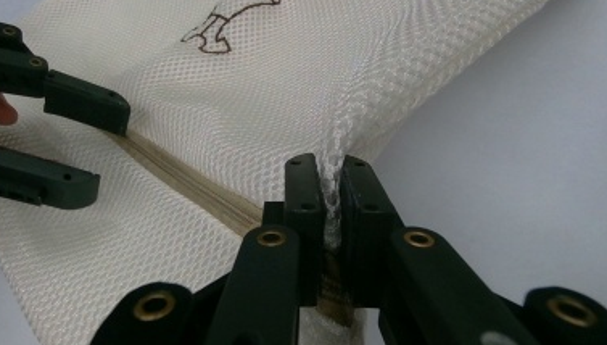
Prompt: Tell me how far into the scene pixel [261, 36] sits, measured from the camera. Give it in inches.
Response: 9.3 in.

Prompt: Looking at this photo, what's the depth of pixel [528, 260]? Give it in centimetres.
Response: 14.6 cm.

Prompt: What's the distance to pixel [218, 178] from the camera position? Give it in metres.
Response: 0.171 m.

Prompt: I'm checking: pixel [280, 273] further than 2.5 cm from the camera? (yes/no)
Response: Yes.

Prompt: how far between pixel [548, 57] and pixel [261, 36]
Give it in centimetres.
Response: 17.2 cm.

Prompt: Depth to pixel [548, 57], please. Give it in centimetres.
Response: 19.8 cm.

